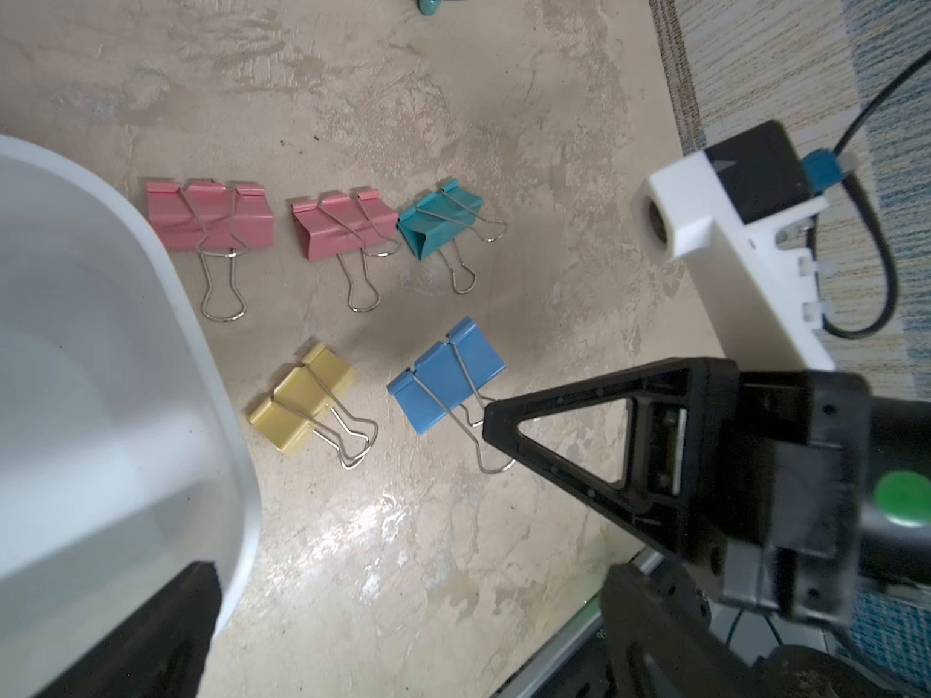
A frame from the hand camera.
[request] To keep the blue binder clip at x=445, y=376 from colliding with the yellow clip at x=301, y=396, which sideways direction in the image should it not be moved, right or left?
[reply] left
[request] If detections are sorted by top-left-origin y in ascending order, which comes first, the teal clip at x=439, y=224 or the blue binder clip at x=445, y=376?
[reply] the teal clip
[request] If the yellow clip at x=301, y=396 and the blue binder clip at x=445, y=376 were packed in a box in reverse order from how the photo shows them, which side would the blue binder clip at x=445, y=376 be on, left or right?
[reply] left
